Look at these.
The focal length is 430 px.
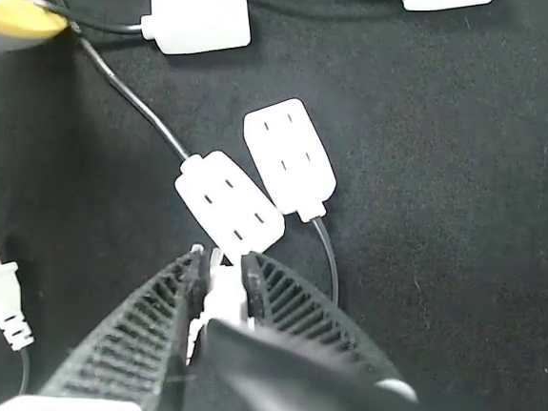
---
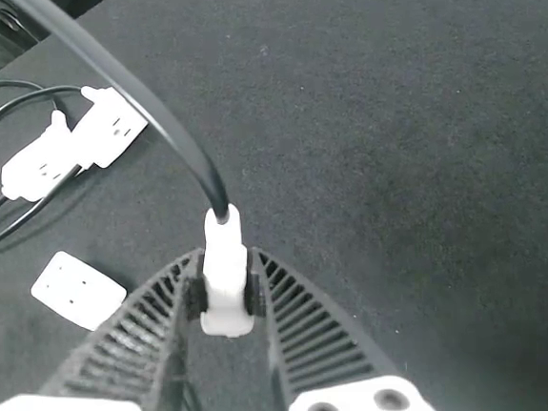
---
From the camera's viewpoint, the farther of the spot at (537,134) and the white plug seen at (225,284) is the spot at (537,134).
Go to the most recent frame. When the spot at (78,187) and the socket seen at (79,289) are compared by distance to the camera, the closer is the socket seen at (79,289).
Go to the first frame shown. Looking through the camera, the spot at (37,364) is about 18.9 cm away.
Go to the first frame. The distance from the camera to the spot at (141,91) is 22.5 cm.
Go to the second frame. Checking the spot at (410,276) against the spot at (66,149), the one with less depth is the spot at (410,276).
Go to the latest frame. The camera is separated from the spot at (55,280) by 24.7 cm.
